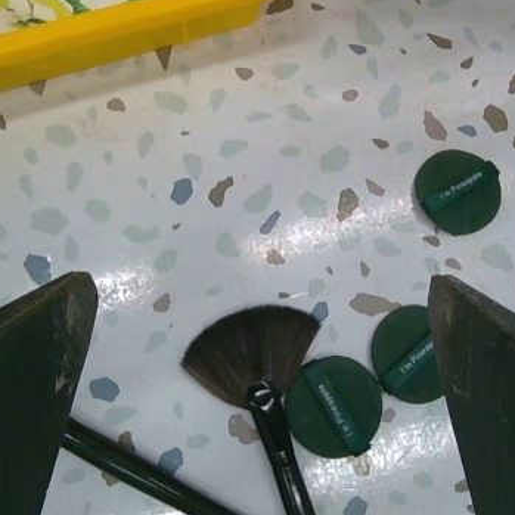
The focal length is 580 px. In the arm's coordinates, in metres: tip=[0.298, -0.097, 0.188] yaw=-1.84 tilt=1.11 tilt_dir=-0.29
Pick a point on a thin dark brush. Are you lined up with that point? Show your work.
Thin dark brush: at (256, 344)
Going straight down, the gripper lands at: (257, 317)
Gap right in the picture ≈ 0.000 m
Gap up in the picture ≈ -0.015 m
Picture right, in the arm's axes = (cos(yaw), sin(yaw)) = (cos(-1.84), sin(-1.84)) = (-0.266, -0.964)
Picture up, in the arm's axes = (-sin(yaw), cos(yaw)) = (0.964, -0.266)
Move = gap right × picture right + gap up × picture up = 0.000 × (-0.266, -0.964) + (-0.015) × (0.964, -0.266) = (-0.014, 0.004) m
Target = tip + move = (0.298, -0.097) + (-0.014, 0.004) = (0.284, -0.093) m
Length of the move = √((-0.014)² + 0.004²) = 0.015 m
Lined up (within 0.02 m)? 0.015 < 0.02, so yes
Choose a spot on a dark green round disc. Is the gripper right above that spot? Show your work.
Dark green round disc: at (357, 406)
Going straight down, the gripper lands at: (257, 317)
Gap right in the picture ≈ 0.054 m
Gap up in the picture ≈ -0.046 m
Picture right, in the arm's axes = (cos(yaw), sin(yaw)) = (cos(-1.84), sin(-1.84)) = (-0.266, -0.964)
Picture up, in the arm's axes = (-sin(yaw), cos(yaw)) = (0.964, -0.266)
Move = gap right × picture right + gap up × picture up = 0.054 × (-0.266, -0.964) + (-0.046) × (0.964, -0.266) = (-0.059, -0.040) m
Target = tip + move = (0.298, -0.097) + (-0.059, -0.040) = (0.239, -0.137) m
Length of the move = √((-0.059)² + (-0.040)²) = 0.071 m
Lined up (within 0.02 m)? 0.071 ≥ 0.02, so no
